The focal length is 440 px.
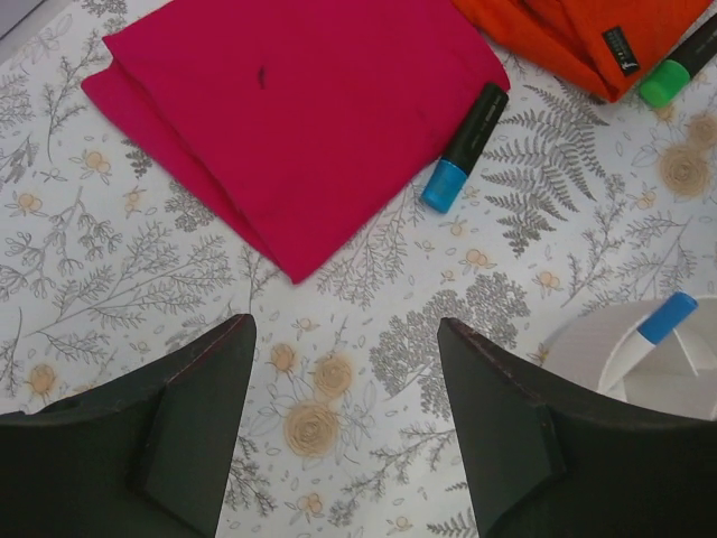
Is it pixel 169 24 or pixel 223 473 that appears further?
pixel 169 24

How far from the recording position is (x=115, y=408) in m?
0.071

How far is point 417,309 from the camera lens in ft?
1.094

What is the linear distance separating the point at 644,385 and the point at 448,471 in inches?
5.63

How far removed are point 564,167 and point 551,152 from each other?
0.051 feet

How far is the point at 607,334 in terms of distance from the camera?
25.8 cm

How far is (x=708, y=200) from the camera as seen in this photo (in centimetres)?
35.8

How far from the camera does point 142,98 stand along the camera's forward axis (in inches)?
12.78

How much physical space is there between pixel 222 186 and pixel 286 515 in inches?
9.50

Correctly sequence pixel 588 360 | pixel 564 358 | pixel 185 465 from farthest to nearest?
pixel 564 358, pixel 588 360, pixel 185 465

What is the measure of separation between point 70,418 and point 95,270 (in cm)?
30.2

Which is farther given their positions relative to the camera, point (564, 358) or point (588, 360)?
point (564, 358)

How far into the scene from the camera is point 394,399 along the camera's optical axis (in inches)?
12.77

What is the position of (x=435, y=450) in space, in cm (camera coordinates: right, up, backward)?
(6.3, -13.0, -32.1)

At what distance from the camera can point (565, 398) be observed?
7.9cm

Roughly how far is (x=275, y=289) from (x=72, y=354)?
0.153m

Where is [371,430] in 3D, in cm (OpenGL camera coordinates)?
(1.6, -11.5, -32.1)

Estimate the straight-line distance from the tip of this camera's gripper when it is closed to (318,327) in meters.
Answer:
0.181

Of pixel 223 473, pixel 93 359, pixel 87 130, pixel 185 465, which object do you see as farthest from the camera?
pixel 87 130

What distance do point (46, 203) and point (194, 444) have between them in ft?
1.041

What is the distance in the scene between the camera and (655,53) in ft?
1.137

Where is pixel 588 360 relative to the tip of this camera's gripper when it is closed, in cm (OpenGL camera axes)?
(14.3, -3.4, -10.8)

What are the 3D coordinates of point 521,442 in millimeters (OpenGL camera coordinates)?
(31, -31, -79)

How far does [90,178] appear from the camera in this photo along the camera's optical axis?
13.08 inches

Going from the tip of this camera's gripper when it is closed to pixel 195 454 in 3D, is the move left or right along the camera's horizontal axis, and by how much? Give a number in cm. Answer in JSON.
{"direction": "left", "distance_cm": 3.2}

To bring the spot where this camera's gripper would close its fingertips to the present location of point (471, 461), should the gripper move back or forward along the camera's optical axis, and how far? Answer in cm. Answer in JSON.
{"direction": "back", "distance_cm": 3.8}
